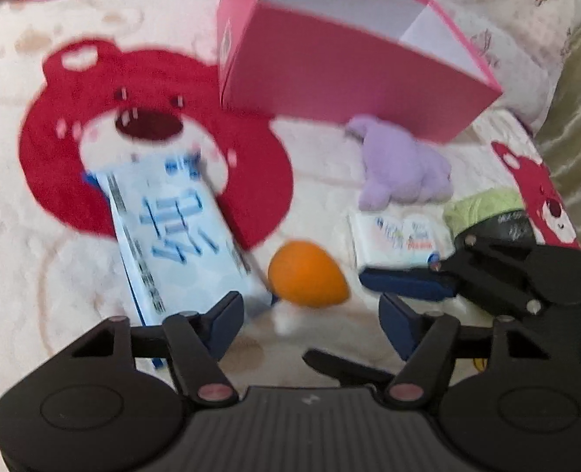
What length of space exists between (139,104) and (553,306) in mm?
303

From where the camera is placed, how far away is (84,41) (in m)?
0.235

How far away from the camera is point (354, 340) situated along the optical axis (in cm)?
20.5

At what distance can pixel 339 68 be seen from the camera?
0.760ft

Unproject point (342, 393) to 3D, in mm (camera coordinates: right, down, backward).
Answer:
(11, 33, -62)

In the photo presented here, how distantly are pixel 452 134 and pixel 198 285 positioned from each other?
33.5 cm

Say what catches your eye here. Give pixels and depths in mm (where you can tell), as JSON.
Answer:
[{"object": "small white wipes pack", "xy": [397, 237], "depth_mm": 241}, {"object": "open pink box", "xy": [349, 62], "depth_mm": 227}, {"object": "pale blue tissue pack", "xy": [179, 232], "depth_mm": 176}, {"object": "lilac plush toy", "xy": [402, 171], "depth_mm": 264}, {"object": "orange egg-shaped sponge", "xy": [306, 276], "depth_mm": 182}, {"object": "cream blanket", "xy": [9, 224]}]

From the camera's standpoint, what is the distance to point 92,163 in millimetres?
192

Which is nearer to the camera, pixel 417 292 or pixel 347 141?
pixel 417 292

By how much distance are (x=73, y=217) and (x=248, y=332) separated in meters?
0.131

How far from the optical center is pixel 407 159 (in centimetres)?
26.8

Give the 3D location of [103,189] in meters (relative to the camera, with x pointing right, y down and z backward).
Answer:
(-0.106, -0.025, -0.161)

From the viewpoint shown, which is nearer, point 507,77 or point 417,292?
point 417,292

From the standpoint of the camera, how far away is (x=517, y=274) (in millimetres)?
137

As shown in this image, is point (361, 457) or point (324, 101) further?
point (324, 101)

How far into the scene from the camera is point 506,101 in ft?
1.541

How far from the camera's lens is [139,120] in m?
0.221

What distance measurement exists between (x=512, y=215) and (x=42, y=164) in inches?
14.56
